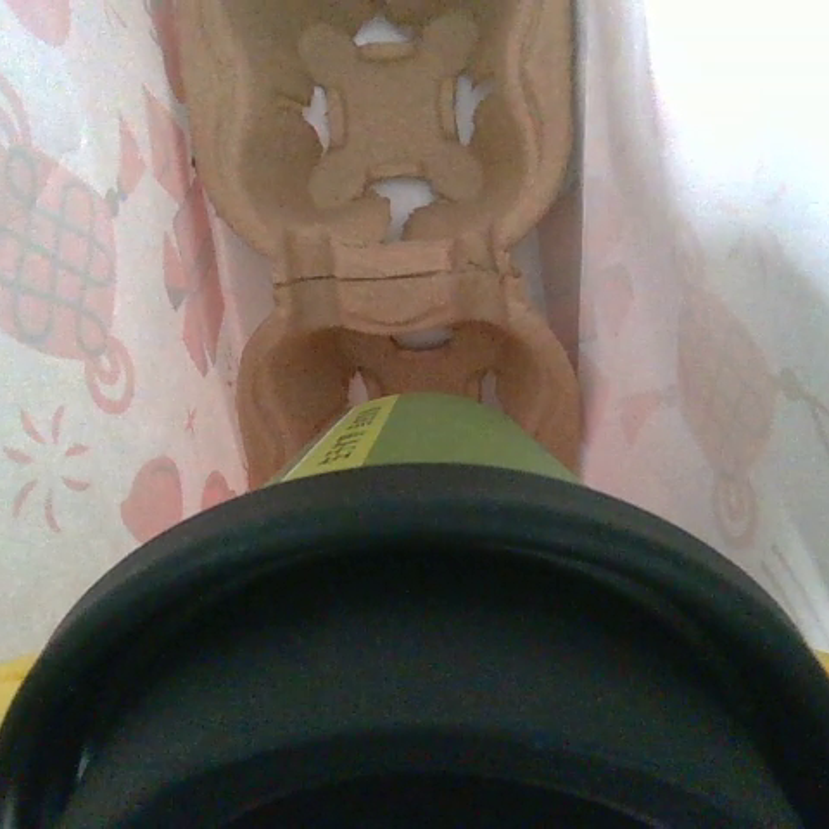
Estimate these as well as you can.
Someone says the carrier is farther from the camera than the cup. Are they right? Yes
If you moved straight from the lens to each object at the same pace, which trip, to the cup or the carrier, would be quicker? The cup
